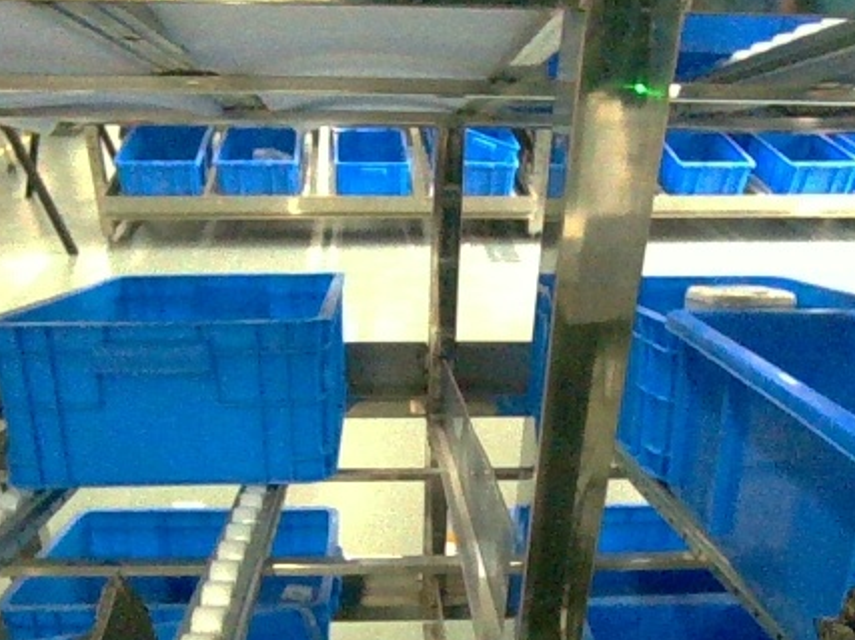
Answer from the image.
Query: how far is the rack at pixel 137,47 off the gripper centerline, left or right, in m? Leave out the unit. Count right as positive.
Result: -0.159
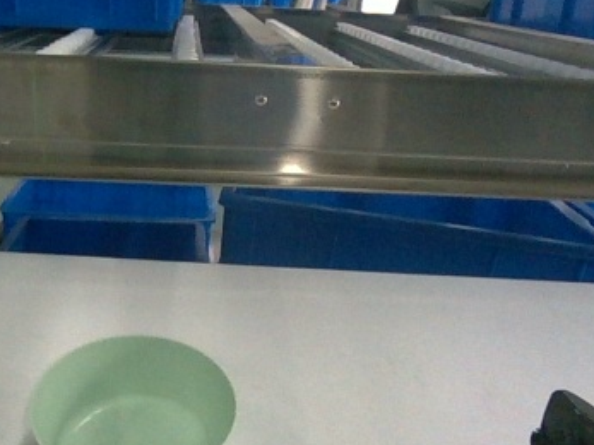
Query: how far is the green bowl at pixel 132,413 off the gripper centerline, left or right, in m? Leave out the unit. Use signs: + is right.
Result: -0.055
